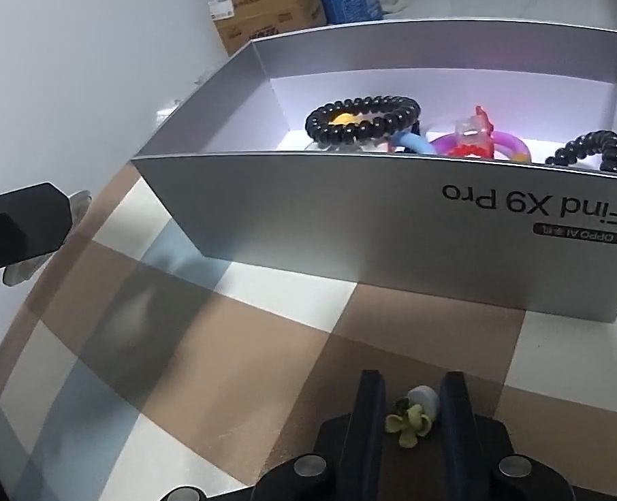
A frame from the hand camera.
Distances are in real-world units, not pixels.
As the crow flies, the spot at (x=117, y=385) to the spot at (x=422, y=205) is 6 inches.
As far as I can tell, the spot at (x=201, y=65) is 44 inches from the camera.
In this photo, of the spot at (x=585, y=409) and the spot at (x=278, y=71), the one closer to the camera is the spot at (x=585, y=409).
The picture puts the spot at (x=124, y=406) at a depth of 6 inches.
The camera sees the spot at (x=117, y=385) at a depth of 7 inches.
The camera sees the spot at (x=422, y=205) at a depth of 4 inches.
